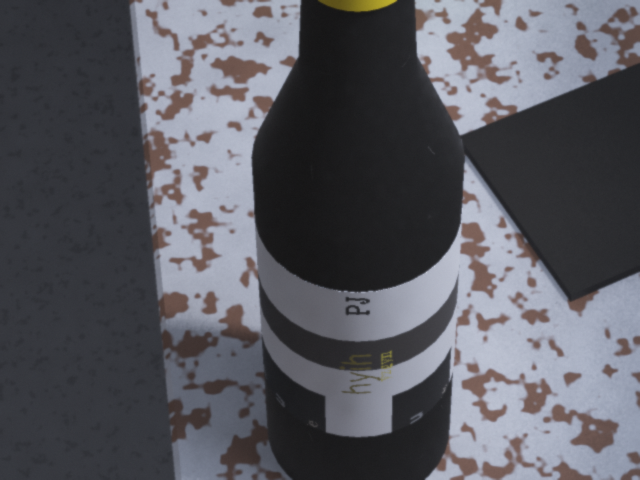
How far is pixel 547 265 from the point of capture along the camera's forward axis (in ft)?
2.611

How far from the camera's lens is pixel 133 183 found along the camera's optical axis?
6.469 feet

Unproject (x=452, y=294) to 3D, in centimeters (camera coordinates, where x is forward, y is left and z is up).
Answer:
(68.2, -3.9, -1.6)

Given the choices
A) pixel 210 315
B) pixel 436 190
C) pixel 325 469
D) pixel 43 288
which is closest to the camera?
pixel 436 190

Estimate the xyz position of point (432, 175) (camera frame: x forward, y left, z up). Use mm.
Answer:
(631, -31, 18)

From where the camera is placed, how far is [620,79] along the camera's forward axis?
0.844 meters

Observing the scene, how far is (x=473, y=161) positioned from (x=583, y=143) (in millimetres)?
40

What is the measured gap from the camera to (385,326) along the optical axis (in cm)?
66.5

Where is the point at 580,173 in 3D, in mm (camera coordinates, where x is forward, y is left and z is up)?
(818, -92, 23)

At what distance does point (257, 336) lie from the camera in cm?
78.2

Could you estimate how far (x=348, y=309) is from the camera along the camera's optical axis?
657 millimetres

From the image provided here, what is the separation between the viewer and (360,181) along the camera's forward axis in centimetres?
62.2

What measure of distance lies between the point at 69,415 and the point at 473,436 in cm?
110.4

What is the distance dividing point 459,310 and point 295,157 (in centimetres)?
17.7

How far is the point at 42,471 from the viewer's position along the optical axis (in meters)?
1.799

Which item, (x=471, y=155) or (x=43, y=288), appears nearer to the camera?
(x=471, y=155)

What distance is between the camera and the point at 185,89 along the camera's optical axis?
850 mm

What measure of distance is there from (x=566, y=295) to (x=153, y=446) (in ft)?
3.455

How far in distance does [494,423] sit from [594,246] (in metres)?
0.079

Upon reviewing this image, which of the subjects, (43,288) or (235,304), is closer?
(235,304)

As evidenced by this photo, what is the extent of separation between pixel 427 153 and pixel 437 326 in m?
0.074

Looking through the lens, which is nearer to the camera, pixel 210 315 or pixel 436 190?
pixel 436 190

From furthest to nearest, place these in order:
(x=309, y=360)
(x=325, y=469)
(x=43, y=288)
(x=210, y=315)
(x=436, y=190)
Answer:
(x=43, y=288), (x=210, y=315), (x=325, y=469), (x=309, y=360), (x=436, y=190)
